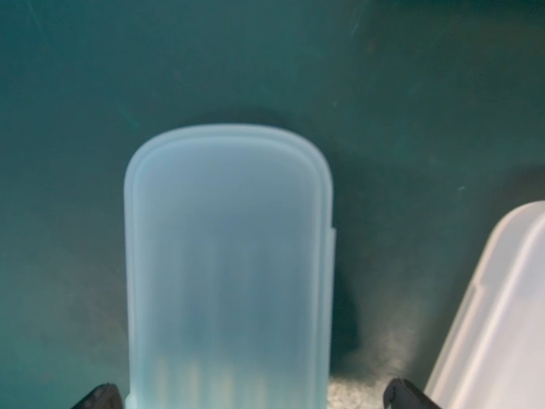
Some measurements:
Q1. Tell me the up/down offset of the blue case seen at (228,262) relative to the end effector's line of sight in the wrist image. Reply in plain English.
A1. In the eye-in-hand camera, the up/down gap between the gripper's aim and the blue case seen at (228,262) is 25 millimeters up.

Q2. left or right for the blue case seen at (228,262)
Reply in plain English.
A2. The side of the gripper that the blue case seen at (228,262) is on is the left.

Q3. What's the range from the camera to the blue case seen at (228,262)? Reply in plain English.
A3. The blue case seen at (228,262) appears at a camera distance of 109 millimeters.

